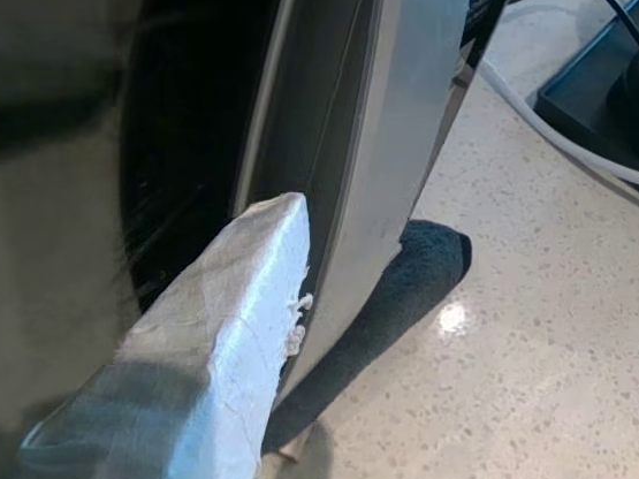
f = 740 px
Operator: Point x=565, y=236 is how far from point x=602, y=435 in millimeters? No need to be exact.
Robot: ~128mm
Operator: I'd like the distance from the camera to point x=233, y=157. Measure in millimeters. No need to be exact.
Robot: ~149mm
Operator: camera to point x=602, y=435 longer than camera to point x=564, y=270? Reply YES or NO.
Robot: NO
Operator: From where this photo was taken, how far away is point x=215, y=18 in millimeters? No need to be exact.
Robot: ~126mm
